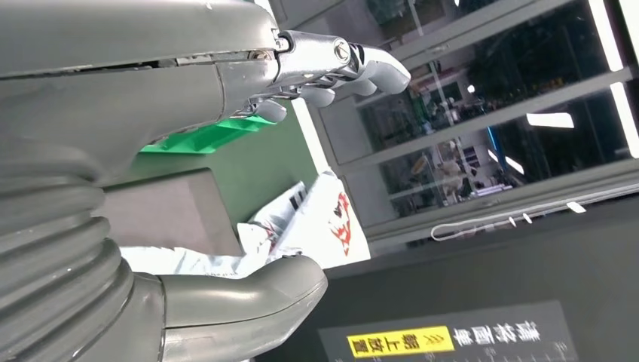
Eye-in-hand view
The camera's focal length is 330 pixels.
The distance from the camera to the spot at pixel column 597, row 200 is 80.3 inches.
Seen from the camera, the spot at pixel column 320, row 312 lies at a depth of 11.9 inches.
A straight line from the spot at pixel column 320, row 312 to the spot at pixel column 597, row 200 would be 97.1 inches long.
